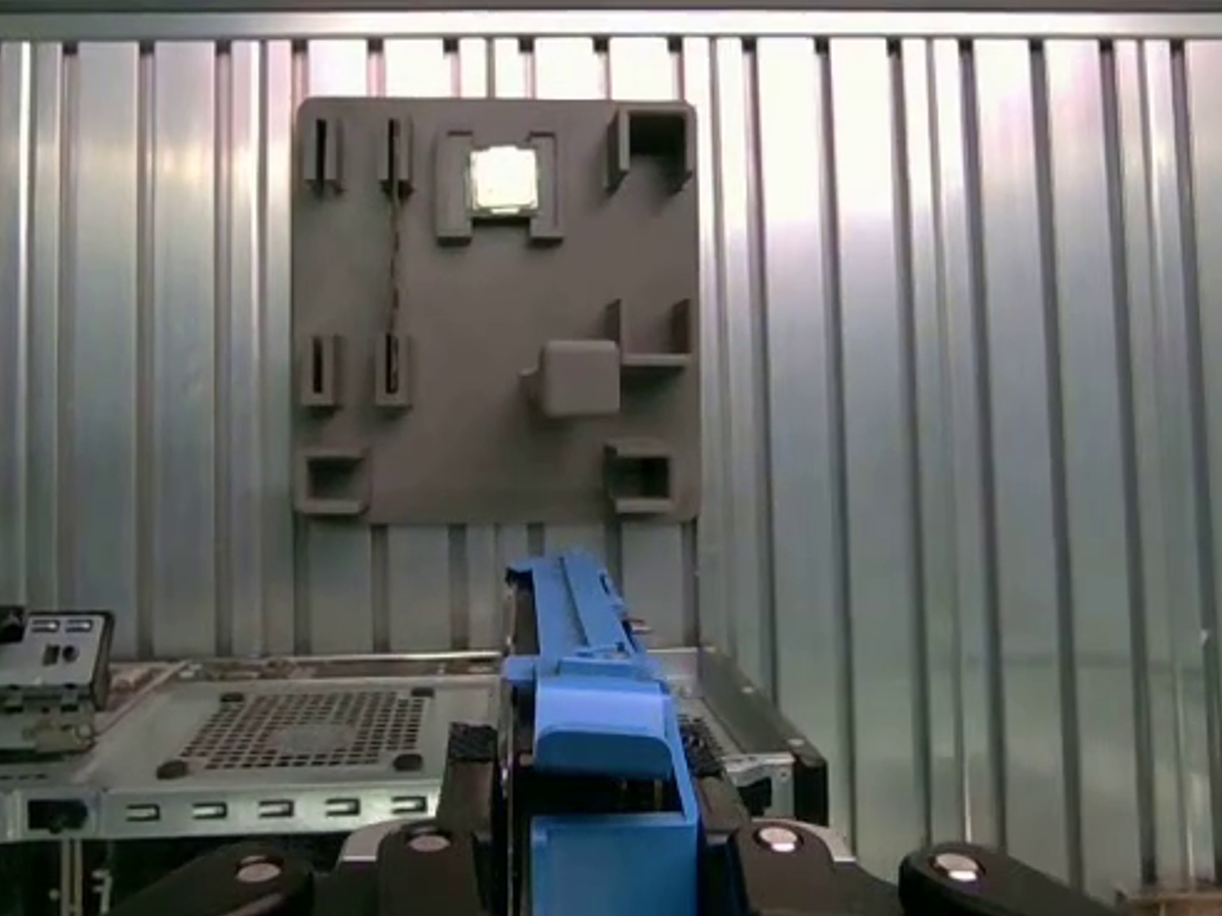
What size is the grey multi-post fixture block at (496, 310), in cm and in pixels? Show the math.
Real span ≈ 21.5 cm
Endpoints: (496, 100), (496, 521)
Span in pixels = 521 − 100 = 421 px
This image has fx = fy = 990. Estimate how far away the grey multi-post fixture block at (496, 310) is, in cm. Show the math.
Depth = focal length × real span ÷ span in pixels = 990 × 21.5 ÷ 421 = 50.6 cm
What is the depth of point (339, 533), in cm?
49.9
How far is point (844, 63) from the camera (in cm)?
52.9
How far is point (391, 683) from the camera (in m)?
0.44
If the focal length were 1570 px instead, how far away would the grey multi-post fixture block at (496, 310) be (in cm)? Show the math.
Depth = focal length × real span ÷ span in pixels = 1570 × 21.5 ÷ 421 = 80.2 cm
